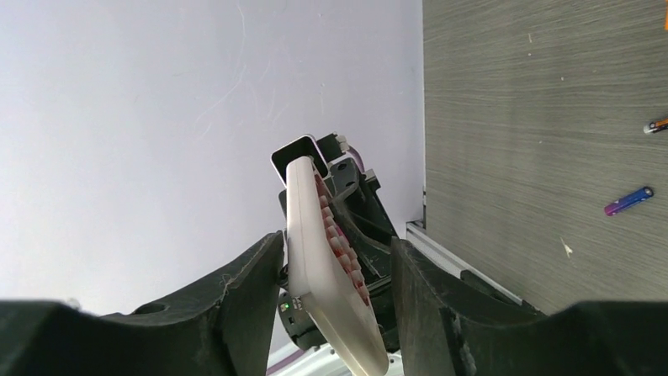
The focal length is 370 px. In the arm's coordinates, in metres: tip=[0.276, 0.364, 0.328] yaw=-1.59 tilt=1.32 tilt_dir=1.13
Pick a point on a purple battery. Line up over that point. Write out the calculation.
Purple battery: at (642, 193)
Going straight down, the gripper lands at: (336, 244)
Gap right in the image ≈ -0.084 m (measured parallel to the ground, though from here the point appears right of the landing spot)
Gap up in the image ≈ -0.054 m (measured parallel to the ground, though from here the point appears above the landing spot)
Image right, in the arm's axes = (cos(yaw), sin(yaw)) = (cos(-1.59), sin(-1.59)) = (-0.019, -1.000)
Image up, in the arm's axes = (-sin(yaw), cos(yaw)) = (1.000, -0.019)
Move = gap right × image right + gap up × image up = -0.084 × (-0.019, -1.000) + (-0.054) × (1.000, -0.019) = (-0.052, 0.085) m
Target = tip + move = (0.276, 0.364) + (-0.052, 0.085) = (0.224, 0.449) m
Distance to move = √((-0.052)² + 0.085²) = 0.100 m
Already lined up (within 0.02 m)? 0.100 ≥ 0.02, so no
